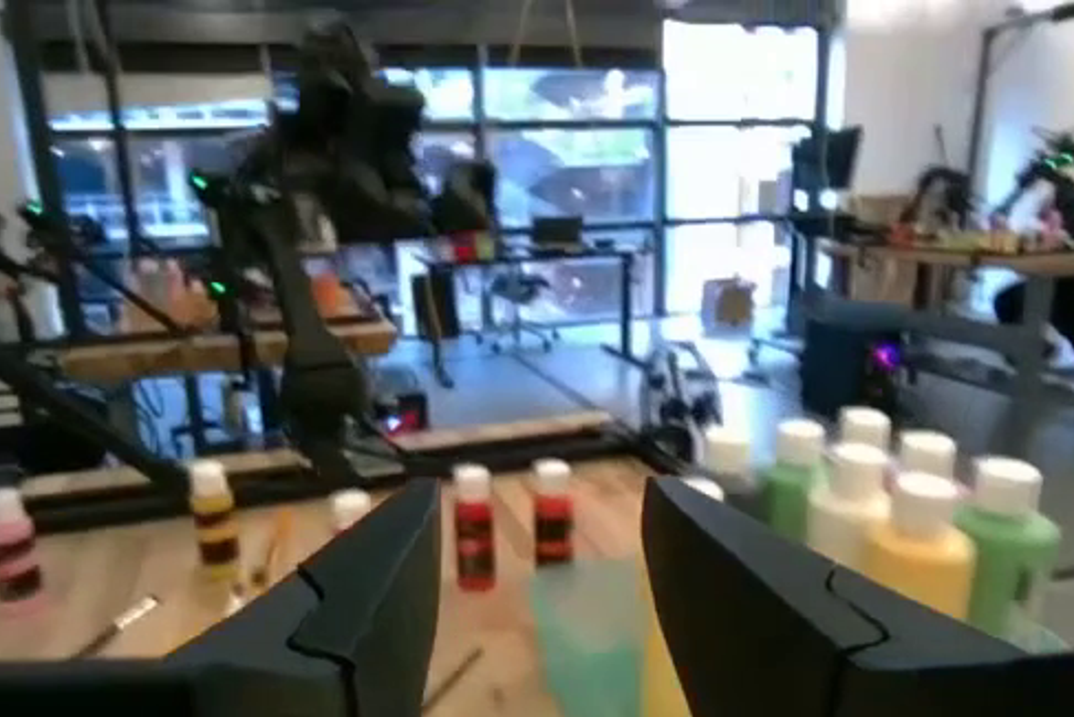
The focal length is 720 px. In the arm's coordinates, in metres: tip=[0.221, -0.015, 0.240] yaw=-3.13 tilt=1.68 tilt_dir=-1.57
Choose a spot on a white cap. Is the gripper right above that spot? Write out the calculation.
White cap: at (1006, 477)
Where the gripper would land: below the picture
Offset right in the picture ≈ 0.244 m
Offset up in the picture ≈ 0.235 m
Picture right, in the arm's axes = (cos(yaw), sin(yaw)) = (cos(-3.13), sin(-3.13)) = (-1.000, -0.012)
Picture up, in the arm's axes = (-sin(yaw), cos(yaw)) = (0.012, -1.000)
Move = offset right × picture right + offset up × picture up = 0.244 × (-1.000, -0.012) + 0.235 × (0.012, -1.000) = (-0.241, -0.238) m
Goal = tip + move = (0.221, -0.015) + (-0.241, -0.238) = (-0.020, -0.253) m
Distance to move = √((-0.241)² + (-0.238)²) = 0.339 m
Lined up (within 0.02 m)? 0.339 ≥ 0.02, so no
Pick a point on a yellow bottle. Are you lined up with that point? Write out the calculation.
Yellow bottle: at (918, 552)
Where the gripper would land: below the picture
Offset right in the picture ≈ 0.188 m
Offset up in the picture ≈ 0.213 m
Picture right, in the arm's axes = (cos(yaw), sin(yaw)) = (cos(-3.13), sin(-3.13)) = (-1.000, -0.012)
Picture up, in the arm's axes = (-sin(yaw), cos(yaw)) = (0.012, -1.000)
Move = offset right × picture right + offset up × picture up = 0.188 × (-1.000, -0.012) + 0.213 × (0.012, -1.000) = (-0.185, -0.215) m
Goal = tip + move = (0.221, -0.015) + (-0.185, -0.215) = (0.036, -0.230) m
Distance to move = √((-0.185)² + (-0.215)²) = 0.284 m
Lined up (within 0.02 m)? 0.284 ≥ 0.02, so no
